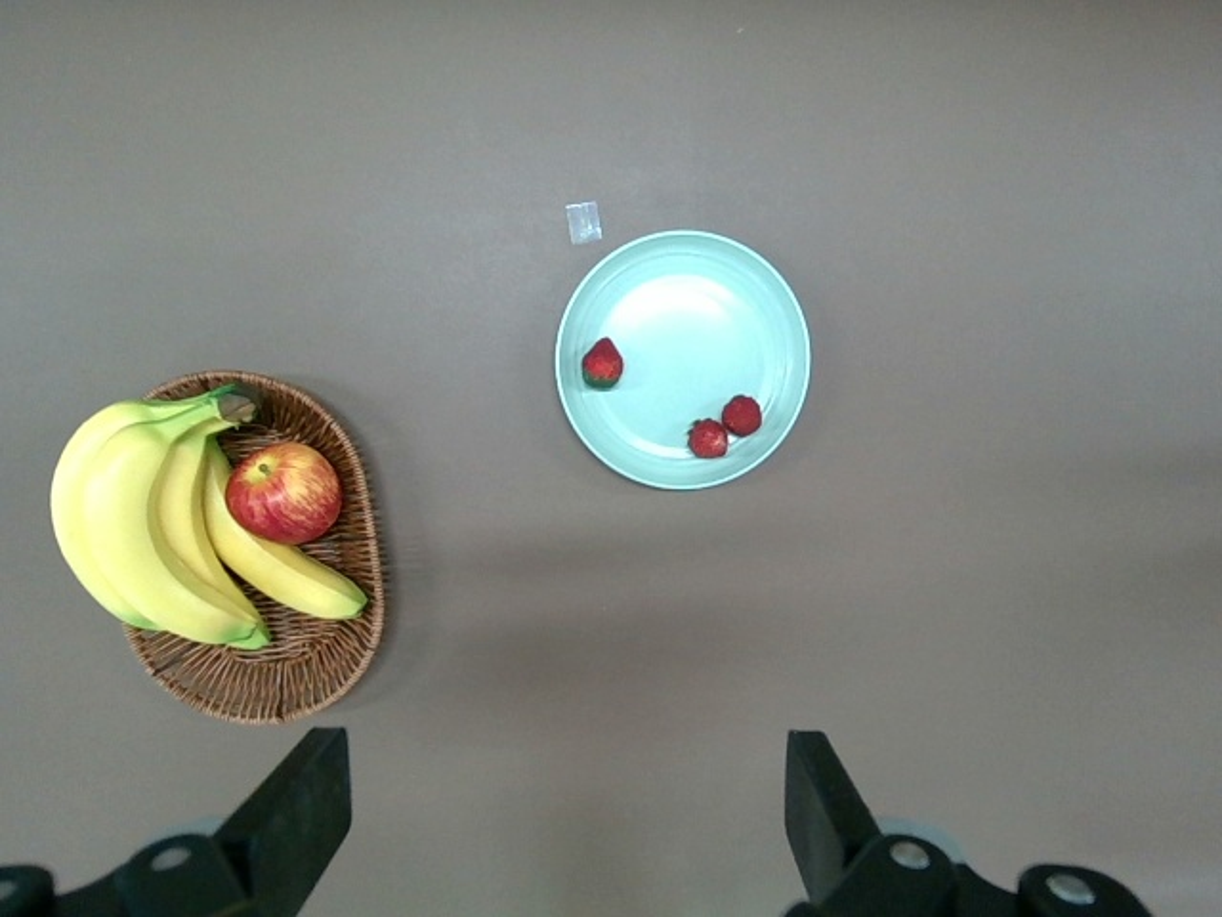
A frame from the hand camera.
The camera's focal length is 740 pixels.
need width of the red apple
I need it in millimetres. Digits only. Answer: 77
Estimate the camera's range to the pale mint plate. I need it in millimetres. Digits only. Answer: 586
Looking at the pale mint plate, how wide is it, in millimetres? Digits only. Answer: 197
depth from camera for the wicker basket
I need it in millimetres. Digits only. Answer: 598
